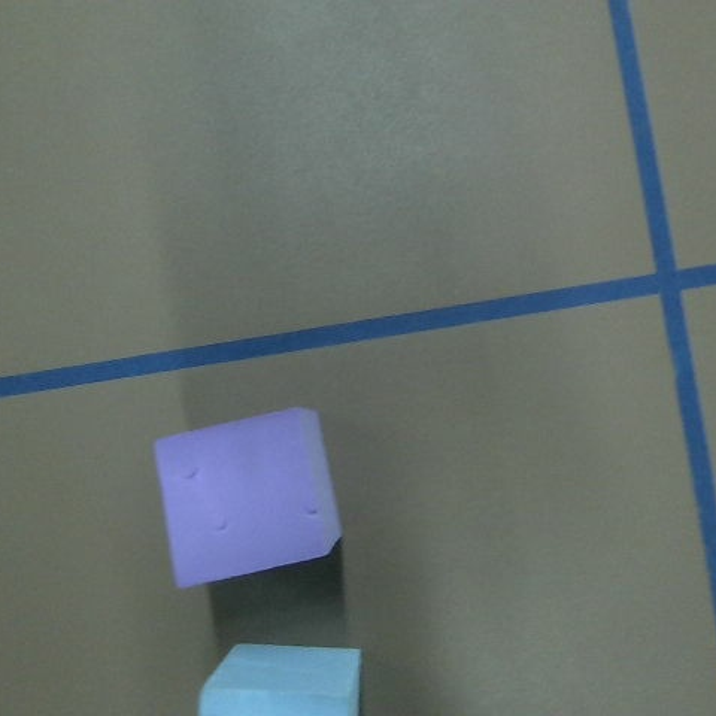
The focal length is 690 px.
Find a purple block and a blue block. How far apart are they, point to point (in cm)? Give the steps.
Purple block: at (246, 484), depth ≈ 28.1 cm
Blue block: at (240, 692), depth ≈ 27.4 cm
Difference across the image ≈ 8.2 cm
Depth difference = 28.1 - 27.4 = 0.7 cm
Distance = √(difference across the image² + depth difference²) = √(8.2² + 0.7²) = 8.2 cm
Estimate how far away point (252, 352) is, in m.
0.348
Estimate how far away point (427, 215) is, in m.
0.355
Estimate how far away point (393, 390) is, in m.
0.345
